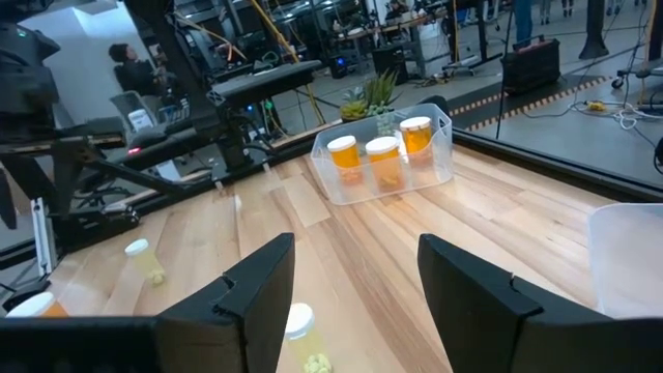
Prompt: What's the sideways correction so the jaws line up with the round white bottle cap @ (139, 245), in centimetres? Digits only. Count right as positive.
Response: -25.5

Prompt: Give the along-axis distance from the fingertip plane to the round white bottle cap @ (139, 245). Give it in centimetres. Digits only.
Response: 27.7

